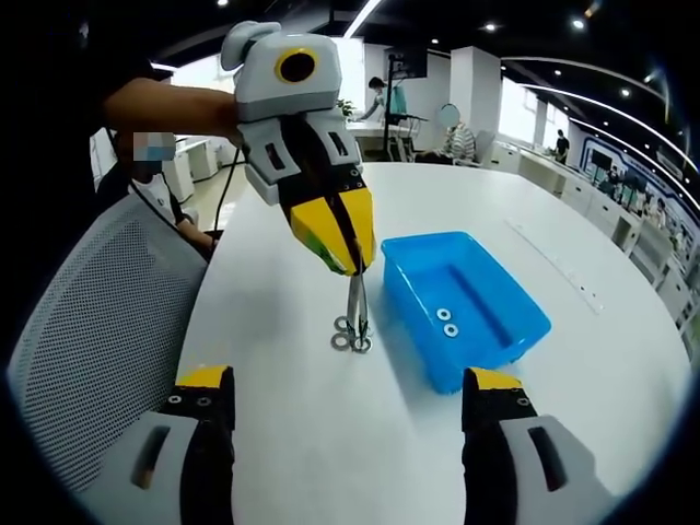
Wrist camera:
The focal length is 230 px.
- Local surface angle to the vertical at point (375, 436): 90 deg
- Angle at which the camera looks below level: 38 deg
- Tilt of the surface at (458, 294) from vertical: 88 deg
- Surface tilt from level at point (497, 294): 83 deg
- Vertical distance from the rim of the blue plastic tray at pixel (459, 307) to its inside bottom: 0.048 meters
